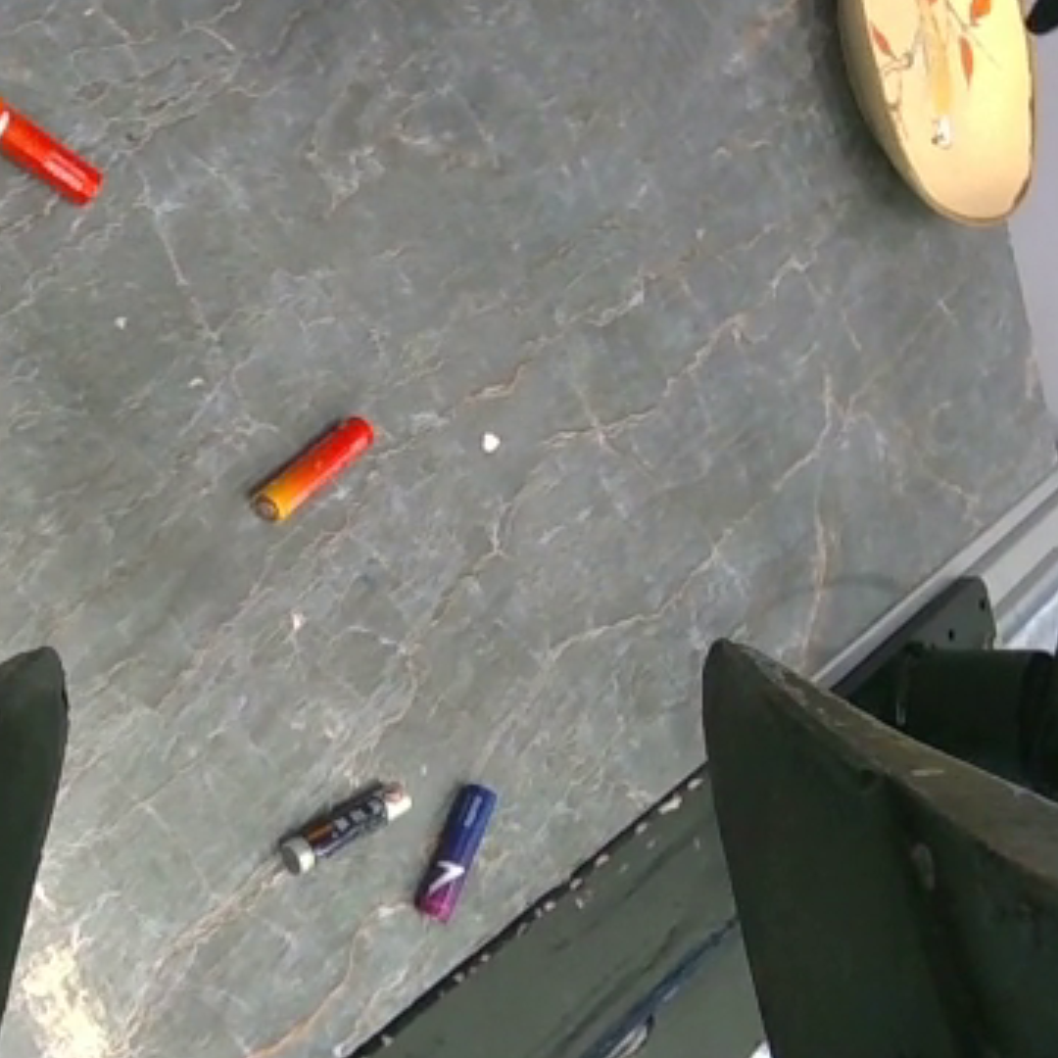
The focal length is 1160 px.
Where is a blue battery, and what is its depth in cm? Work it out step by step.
Location: (459, 841)
Edge pixels: (430, 916), (482, 788)
Size in the image = sqrt((482 - 430)**2 + (916 - 788)**2) = 138 px
Real size ~ 4.2 cm
Distance = focal length * real size / size in the image = 1160 * 4.2 / 138 = 35.3 cm
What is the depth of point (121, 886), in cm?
29.3
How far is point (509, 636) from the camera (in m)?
0.388
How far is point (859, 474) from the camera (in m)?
0.545
